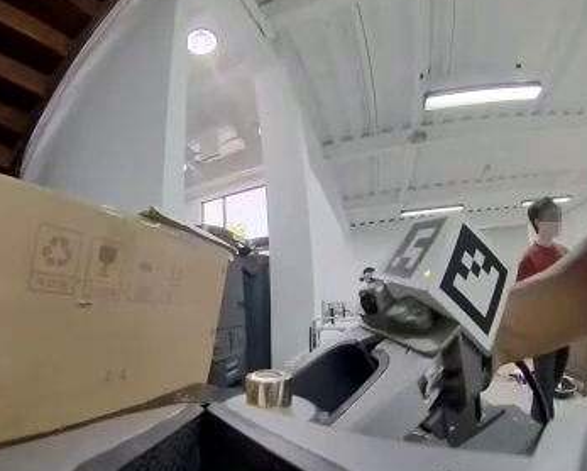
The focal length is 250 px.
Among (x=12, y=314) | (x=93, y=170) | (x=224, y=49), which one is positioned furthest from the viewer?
(x=224, y=49)

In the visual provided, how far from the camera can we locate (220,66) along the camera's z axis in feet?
6.06

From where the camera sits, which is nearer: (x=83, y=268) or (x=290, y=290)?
(x=83, y=268)

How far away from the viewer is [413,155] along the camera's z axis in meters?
3.72

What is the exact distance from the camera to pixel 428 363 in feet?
0.46

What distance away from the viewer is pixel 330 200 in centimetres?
435.8

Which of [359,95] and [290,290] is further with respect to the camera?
[359,95]

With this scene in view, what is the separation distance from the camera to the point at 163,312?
0.32 meters

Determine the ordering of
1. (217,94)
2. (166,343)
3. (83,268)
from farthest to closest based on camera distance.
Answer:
(217,94) → (166,343) → (83,268)

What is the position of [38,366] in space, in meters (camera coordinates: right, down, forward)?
(-0.242, 0.128, 0.144)

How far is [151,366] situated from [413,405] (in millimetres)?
331

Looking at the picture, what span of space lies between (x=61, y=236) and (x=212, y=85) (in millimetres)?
2289

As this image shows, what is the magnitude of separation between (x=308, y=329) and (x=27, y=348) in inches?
51.22

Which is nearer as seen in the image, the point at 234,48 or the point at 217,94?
the point at 234,48

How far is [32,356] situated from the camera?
14.1 centimetres

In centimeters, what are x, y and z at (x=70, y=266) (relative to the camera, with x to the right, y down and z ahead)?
(-22.6, 2.7, 19.4)

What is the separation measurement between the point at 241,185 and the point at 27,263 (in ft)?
9.85

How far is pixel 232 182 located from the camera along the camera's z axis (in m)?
3.04

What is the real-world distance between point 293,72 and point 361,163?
6.892ft

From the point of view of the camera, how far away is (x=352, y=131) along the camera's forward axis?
3.18 meters

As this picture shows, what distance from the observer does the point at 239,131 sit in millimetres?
2640

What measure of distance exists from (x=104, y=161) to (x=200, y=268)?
82.1 centimetres

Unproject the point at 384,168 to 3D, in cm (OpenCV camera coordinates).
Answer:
(141.2, -101.6, 408.4)
